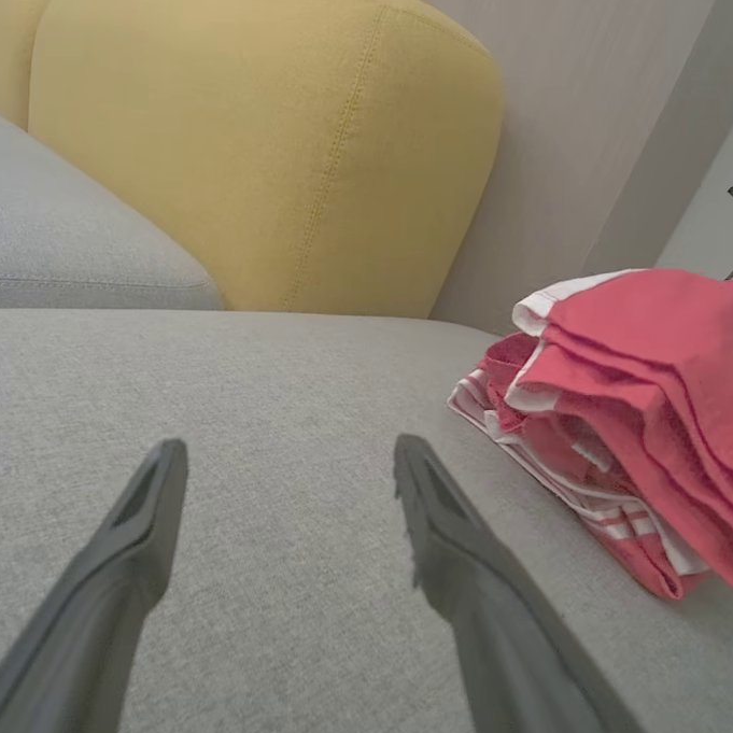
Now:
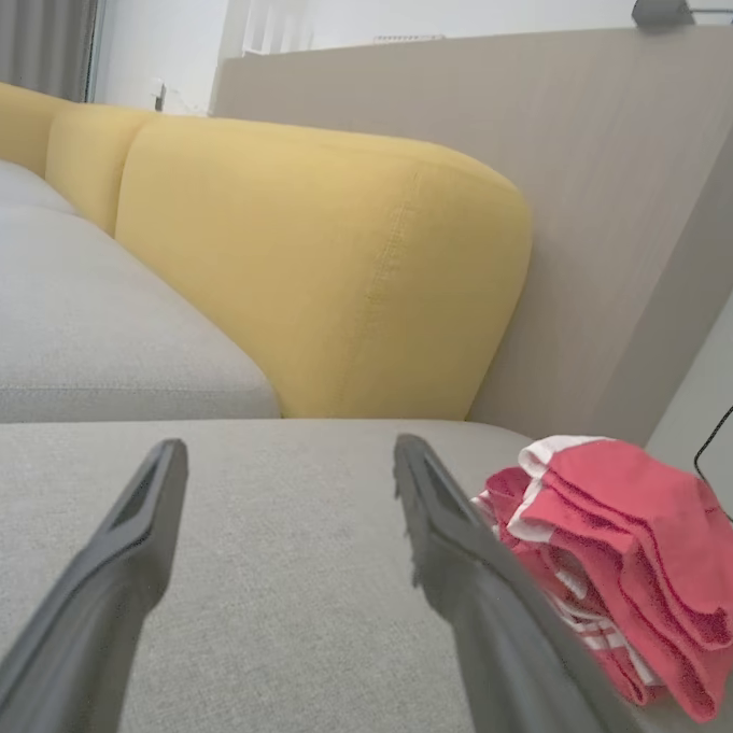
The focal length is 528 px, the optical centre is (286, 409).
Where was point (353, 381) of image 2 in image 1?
[307, 274]
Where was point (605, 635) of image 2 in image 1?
[630, 521]
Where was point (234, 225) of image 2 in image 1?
[163, 99]
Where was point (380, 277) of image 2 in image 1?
[337, 146]
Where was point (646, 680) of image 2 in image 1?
[681, 570]
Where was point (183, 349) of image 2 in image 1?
[108, 237]
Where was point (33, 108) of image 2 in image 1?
out of view
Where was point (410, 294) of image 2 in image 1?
[371, 168]
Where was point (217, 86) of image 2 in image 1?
out of view
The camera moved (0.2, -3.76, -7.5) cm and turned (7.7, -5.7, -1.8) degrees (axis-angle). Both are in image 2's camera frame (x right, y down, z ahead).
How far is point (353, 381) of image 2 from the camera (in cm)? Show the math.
Match in image 1: (307, 274)
Lens distortion: small
Corrected for the turn = (307, 274) rotated by (-7.7, 5.7, 1.8) degrees = (362, 348)
Shift in y = 348 − 381 = -33 px
Pixels from centre = 348 − 409 = -61 px
Depth = (focal length × move down − pixels from centre × move ahead) / shift = (528 × (-3.76) − (-61) × (-7.5)) / (-33) = (-1985.28 − 457.5) / (-33) = -2442.78 / (-33) = 74.0 cm
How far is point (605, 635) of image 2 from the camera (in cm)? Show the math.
Match in image 1: (630, 521)
Lens distortion: small
Corrected for the turn = (630, 521) rotated by (-7.7, 5.7, 1.8) degrees = (722, 623)
Shift in x = 722 − 605 = 117 px
Pixels from centre = 722 − 286 = 436 px
Depth = (focal length × move right − pixels from centre × move ahead) / shift = (528 × 0.2 − 436 × (-7.5)) / 117 = (105.6 − (-3270)) / 117 = 3375.6 / 117 = 28.9 cm
